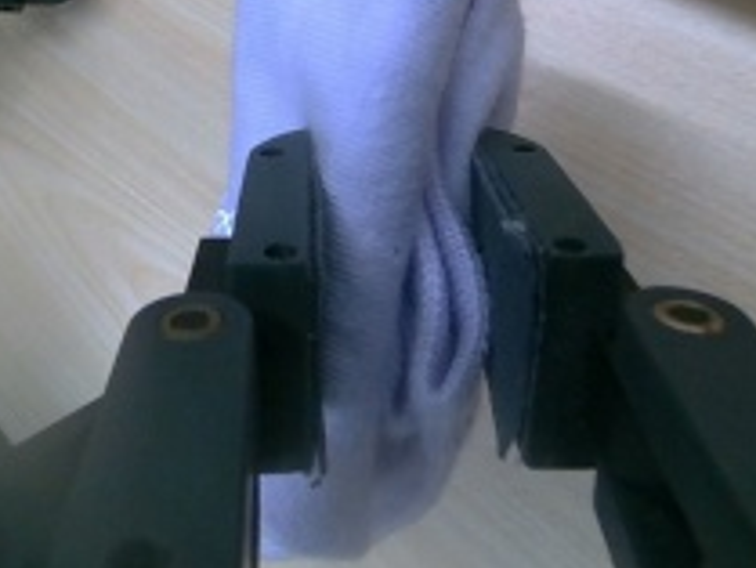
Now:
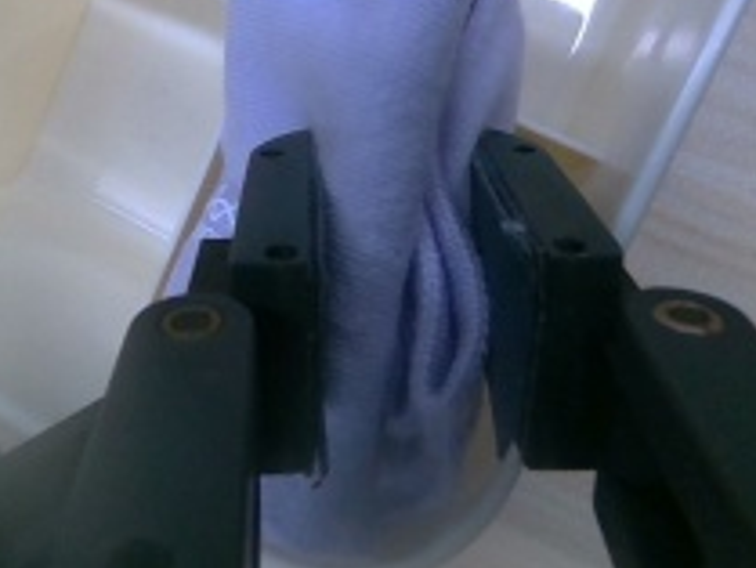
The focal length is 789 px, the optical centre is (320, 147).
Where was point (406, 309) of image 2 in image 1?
moved
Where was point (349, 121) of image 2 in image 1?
moved
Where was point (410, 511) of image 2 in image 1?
moved
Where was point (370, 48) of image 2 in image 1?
moved
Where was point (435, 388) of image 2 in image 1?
moved
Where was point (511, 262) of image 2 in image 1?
on the gripper
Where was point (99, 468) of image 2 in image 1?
on the gripper
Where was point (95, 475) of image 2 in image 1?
on the gripper
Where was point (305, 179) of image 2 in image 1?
on the gripper
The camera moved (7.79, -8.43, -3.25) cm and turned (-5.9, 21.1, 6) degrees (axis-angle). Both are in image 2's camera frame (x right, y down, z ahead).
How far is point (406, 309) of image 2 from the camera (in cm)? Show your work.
Match in image 1: it moved, so can't triangulate
Estimated depth ≈ 9.1 cm
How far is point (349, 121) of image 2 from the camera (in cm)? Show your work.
Match in image 1: it moved, so can't triangulate
Estimated depth ≈ 9.2 cm
